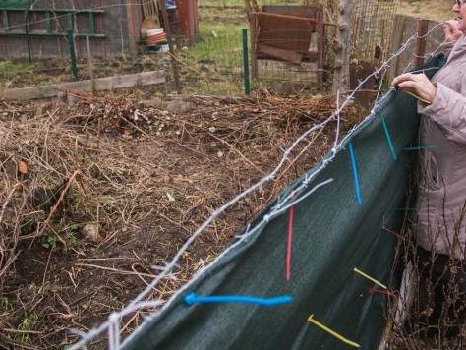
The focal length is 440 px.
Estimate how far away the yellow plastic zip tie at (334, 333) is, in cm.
146.1
